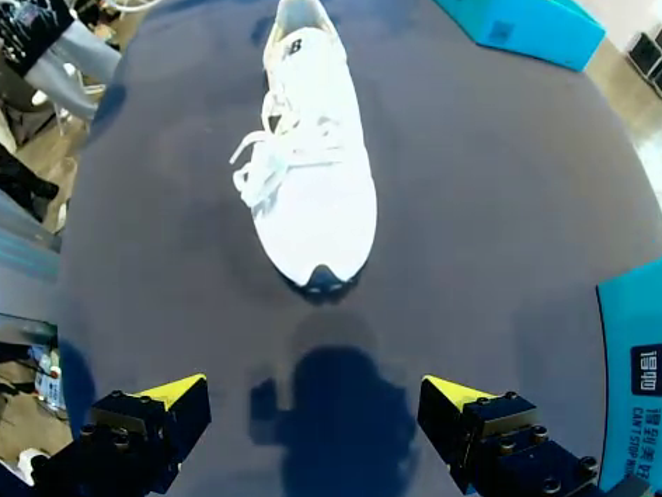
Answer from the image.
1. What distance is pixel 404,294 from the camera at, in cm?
24.4cm.
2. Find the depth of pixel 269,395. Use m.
0.219m.
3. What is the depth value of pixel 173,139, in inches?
12.0in.
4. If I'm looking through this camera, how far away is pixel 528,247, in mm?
256mm.
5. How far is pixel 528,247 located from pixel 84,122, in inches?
25.7in.
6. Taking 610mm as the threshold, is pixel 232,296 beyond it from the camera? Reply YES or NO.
NO.
